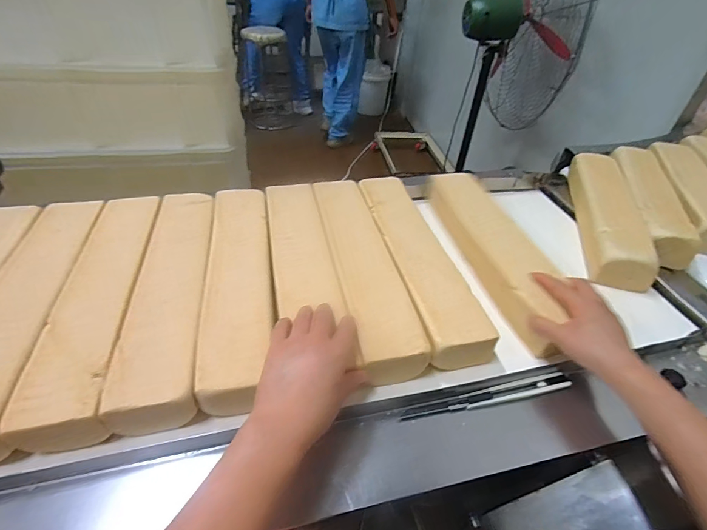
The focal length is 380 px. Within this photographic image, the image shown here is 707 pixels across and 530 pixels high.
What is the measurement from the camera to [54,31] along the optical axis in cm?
55.5

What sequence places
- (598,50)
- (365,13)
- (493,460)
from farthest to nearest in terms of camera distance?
(365,13), (598,50), (493,460)

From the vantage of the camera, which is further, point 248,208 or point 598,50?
point 598,50

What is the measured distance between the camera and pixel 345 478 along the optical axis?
0.342 meters

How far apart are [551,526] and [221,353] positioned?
17.29 inches

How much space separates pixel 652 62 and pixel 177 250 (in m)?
1.539

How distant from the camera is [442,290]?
45.6cm

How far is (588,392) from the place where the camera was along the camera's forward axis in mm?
444

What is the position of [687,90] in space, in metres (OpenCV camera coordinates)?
(1.027, -0.538, 1.168)

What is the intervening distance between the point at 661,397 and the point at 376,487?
26.7 cm

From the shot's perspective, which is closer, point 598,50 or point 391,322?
point 391,322

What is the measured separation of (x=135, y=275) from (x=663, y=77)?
1585mm

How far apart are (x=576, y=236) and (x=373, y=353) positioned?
0.477 metres

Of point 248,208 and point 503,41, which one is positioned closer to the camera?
point 248,208

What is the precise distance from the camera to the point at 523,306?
0.462 metres

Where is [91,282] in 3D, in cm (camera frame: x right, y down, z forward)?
(-30.3, 2.1, 44.0)

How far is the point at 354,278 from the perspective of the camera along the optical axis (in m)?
0.474

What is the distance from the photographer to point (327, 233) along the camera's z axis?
1.772 ft

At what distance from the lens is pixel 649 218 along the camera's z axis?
2.035 feet

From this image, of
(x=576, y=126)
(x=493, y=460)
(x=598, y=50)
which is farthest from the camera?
(x=576, y=126)

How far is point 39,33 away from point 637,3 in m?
1.607

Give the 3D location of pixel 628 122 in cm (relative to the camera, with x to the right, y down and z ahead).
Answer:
(96.9, -50.1, 133.8)

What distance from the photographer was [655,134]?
128.3cm
